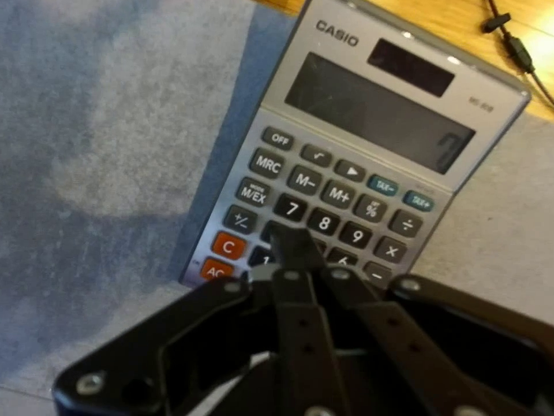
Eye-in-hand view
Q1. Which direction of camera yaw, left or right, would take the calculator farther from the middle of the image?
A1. Left.

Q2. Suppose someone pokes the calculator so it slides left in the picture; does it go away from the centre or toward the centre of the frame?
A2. Toward the centre.

